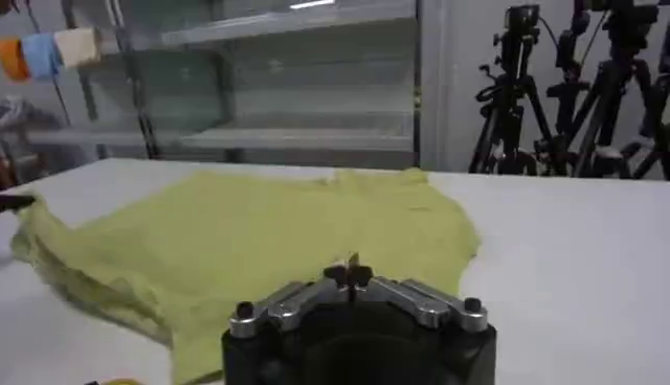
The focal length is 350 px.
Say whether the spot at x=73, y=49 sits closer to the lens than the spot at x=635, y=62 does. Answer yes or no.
no
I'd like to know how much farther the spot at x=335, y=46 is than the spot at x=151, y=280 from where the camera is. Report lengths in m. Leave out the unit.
1.01
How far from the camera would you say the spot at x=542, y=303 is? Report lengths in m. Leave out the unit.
0.28
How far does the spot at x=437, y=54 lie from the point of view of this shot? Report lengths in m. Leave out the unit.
1.34
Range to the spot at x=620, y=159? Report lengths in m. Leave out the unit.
1.01
